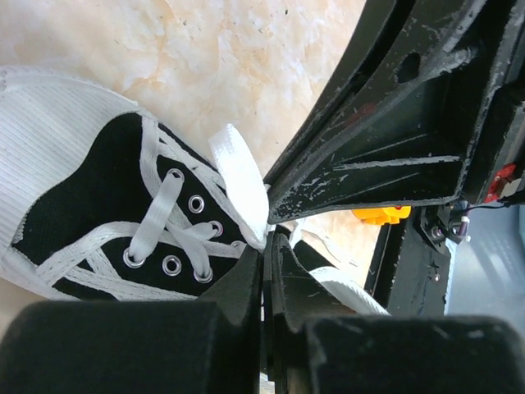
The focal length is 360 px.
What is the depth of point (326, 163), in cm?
13.6
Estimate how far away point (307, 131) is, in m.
0.138
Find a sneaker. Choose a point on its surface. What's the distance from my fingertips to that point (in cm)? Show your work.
Where the fingertips would meet: at (269, 243), depth ≈ 14.9 cm
Sneaker: at (68, 193), depth ≈ 13.3 cm
Forward = object depth - fingertip depth = 13.3 - 14.9 = -1.6 cm
Right of the fingertips ≈ -7.6 cm
Down from the fingertips ≈ -2.1 cm
Distance = sqrt(forward^2 + right^2 + down^2) = sqrt((-1.6)^2 + (-7.6)^2 + (-2.1)^2) = 8.0 cm
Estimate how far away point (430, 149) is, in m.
0.134
